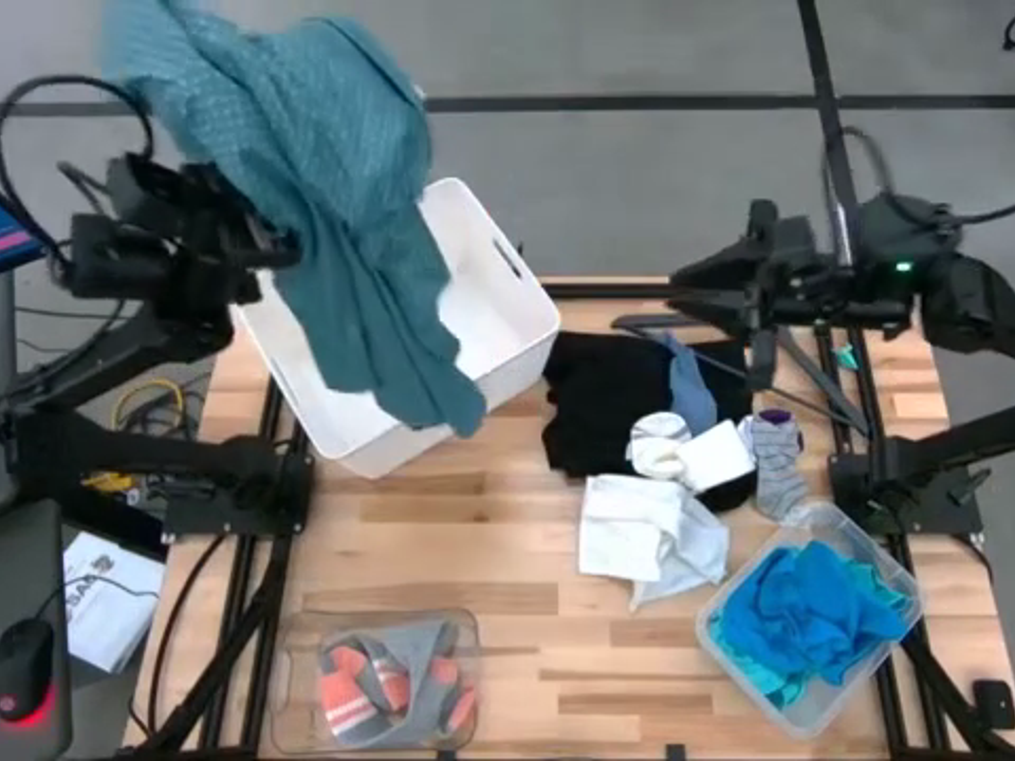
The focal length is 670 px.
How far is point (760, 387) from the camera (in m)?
0.59
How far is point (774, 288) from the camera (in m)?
0.59
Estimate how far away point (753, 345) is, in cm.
55.8
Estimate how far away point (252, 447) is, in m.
0.91
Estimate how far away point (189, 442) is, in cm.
84.7
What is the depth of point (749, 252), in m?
0.62
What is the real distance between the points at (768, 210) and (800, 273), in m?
0.12
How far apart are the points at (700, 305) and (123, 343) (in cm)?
54.2
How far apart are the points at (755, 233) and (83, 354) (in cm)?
65.6
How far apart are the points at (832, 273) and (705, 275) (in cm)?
11.2
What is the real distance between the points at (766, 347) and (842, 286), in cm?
9.4
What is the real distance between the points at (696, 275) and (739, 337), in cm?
7.6
